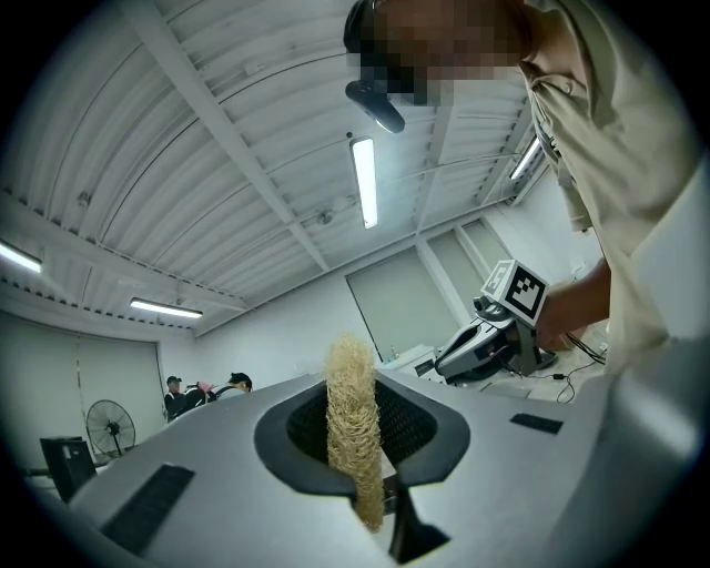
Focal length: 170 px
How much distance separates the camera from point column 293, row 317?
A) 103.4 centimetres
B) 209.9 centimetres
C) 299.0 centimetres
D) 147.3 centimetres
C
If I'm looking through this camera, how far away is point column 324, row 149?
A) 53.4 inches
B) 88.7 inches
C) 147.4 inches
A
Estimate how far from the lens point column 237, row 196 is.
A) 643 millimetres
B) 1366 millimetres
B
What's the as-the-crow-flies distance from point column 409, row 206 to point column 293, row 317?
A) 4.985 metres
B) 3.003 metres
B
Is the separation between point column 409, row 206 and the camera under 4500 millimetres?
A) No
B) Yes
B
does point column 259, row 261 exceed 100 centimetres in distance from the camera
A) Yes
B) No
A
